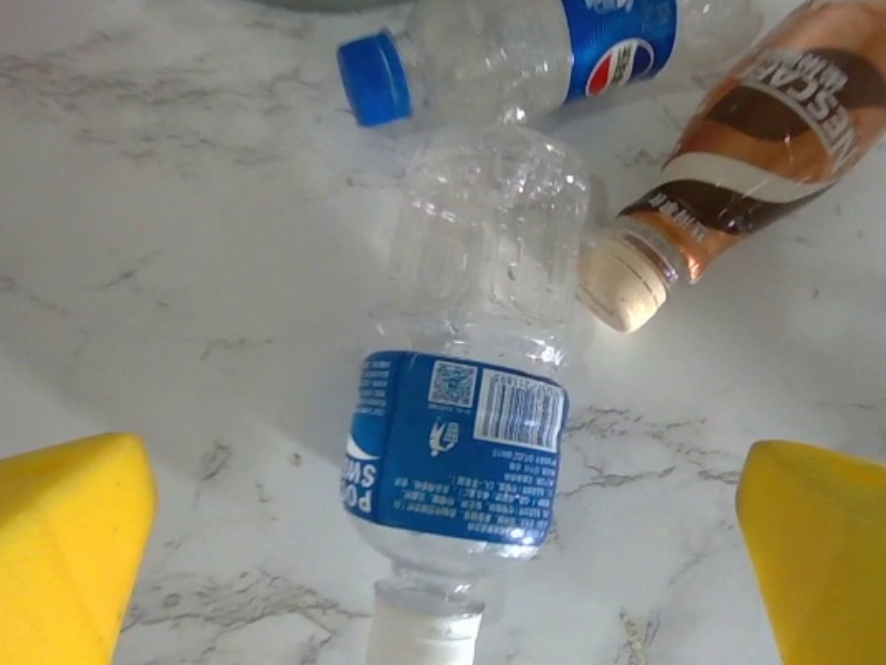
are your jaws right of the blue-capped Pepsi bottle near (574,14)? (yes/no)
no
Which way — right or left — should the gripper move to line up with the brown-labelled bottle near (774,123)?
right
The brown-labelled bottle near (774,123) won't move. To reach it, does the blue-capped Pepsi bottle near (574,14) go up or down in the image?
down
